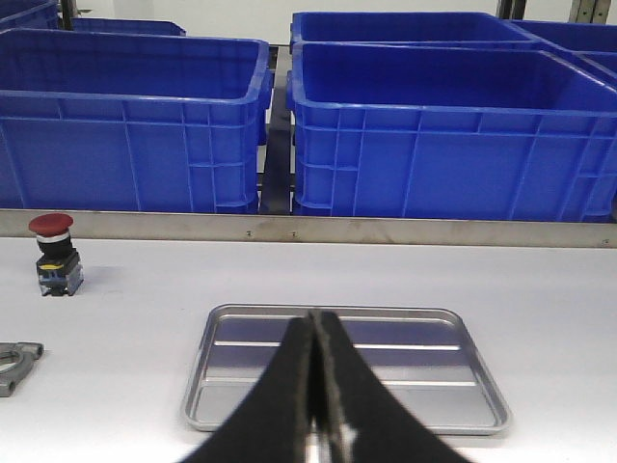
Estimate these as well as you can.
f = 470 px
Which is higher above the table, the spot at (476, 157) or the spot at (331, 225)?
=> spot at (476, 157)
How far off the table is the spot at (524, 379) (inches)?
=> 0.0
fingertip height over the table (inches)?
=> 7.7
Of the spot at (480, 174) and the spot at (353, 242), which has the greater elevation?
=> spot at (480, 174)
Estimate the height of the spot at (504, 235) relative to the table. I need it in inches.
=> 0.6
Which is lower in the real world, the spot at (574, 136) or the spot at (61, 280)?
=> spot at (61, 280)
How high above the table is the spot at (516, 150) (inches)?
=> 5.1
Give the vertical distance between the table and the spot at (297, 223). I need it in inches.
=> 1.0
